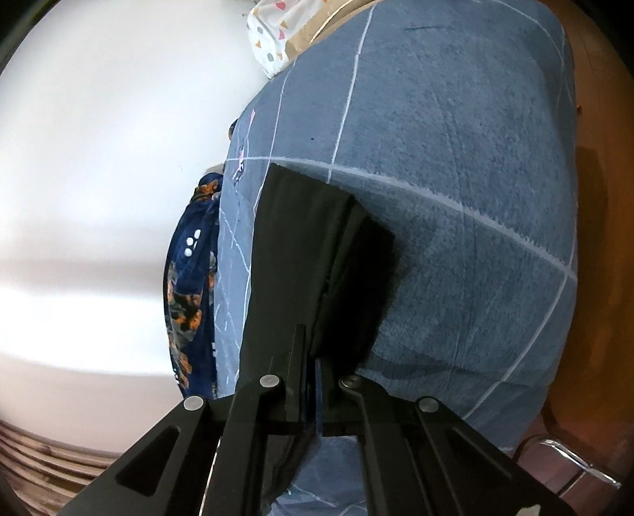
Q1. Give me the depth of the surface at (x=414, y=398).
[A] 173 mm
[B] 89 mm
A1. B

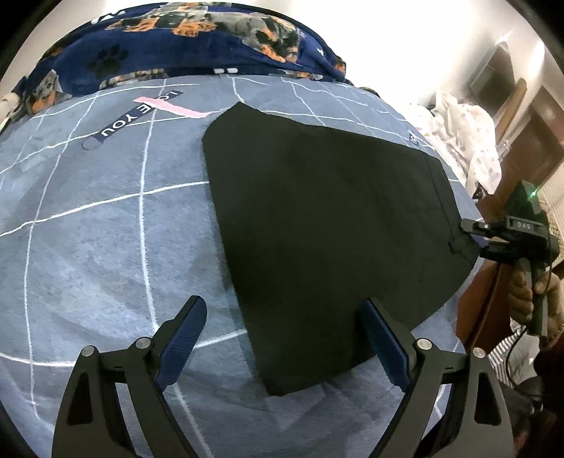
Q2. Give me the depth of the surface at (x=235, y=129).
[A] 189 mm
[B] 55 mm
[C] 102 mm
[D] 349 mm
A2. A

